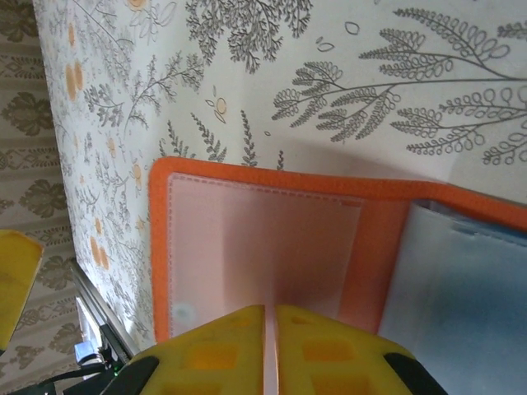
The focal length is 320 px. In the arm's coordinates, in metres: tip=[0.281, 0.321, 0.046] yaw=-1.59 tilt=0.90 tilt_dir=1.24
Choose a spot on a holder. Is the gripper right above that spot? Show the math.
Holder: pixel (263, 239)
Going straight down, the gripper lands at: (304, 302)
Error right in the image ~ -0.009 m
Error up in the image ~ 0.021 m
Image right, in the arm's axes = (cos(yaw), sin(yaw)) = (cos(-1.59), sin(-1.59)) = (-0.019, -1.000)
Image up, in the arm's axes = (-sin(yaw), cos(yaw)) = (1.000, -0.019)
Move = error right * image right + error up * image up = -0.009 * (-0.019, -1.000) + 0.021 * (1.000, -0.019) = (0.021, 0.009) m
Goal = tip + move = (0.281, 0.321) + (0.021, 0.009) = (0.302, 0.330) m
Distance to move = sqrt(0.021**2 + 0.009**2) = 0.023 m
Lined up (within 0.02 m)? 0.023 >= 0.02, so no
